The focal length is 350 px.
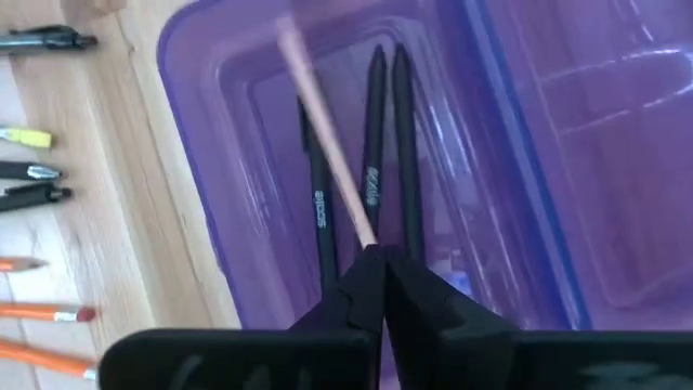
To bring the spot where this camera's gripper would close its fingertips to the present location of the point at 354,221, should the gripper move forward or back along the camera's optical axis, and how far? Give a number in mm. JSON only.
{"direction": "forward", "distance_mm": 74}

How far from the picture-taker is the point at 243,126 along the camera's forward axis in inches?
7.56

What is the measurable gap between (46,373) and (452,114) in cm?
29.2

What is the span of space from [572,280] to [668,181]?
8.5cm

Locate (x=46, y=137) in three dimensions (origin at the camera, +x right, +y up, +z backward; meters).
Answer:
(-0.183, 0.036, -0.212)

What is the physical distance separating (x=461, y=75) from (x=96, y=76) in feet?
0.70

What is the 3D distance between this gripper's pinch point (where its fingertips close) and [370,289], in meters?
0.04

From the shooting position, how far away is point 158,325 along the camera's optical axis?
211 millimetres

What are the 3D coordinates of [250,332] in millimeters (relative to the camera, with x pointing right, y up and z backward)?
(-10, -14, -35)

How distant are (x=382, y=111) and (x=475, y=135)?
0.165 ft

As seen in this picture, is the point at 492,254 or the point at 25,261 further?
the point at 25,261

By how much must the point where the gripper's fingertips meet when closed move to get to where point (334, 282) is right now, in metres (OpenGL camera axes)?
(-0.017, -0.027, -0.078)

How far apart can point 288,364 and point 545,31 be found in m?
0.21

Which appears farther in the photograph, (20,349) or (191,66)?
(20,349)

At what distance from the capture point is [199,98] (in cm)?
17.4

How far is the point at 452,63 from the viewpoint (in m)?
0.18

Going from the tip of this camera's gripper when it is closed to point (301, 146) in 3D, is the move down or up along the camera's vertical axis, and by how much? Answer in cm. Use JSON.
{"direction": "up", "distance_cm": 4.6}

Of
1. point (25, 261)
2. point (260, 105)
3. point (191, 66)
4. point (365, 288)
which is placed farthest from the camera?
point (25, 261)

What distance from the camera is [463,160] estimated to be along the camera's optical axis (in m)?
0.18

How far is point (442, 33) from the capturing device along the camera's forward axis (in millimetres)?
183

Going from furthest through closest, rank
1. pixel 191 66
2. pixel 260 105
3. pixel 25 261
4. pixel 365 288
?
pixel 25 261 > pixel 260 105 > pixel 191 66 > pixel 365 288

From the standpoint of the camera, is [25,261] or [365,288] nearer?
[365,288]

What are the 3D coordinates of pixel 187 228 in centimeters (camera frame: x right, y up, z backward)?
(-9.4, -1.9, -20.7)

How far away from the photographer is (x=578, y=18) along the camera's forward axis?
0.18 meters

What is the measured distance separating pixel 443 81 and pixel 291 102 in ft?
0.27

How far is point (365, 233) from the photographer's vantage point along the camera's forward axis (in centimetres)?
18.1

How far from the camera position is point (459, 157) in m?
0.19
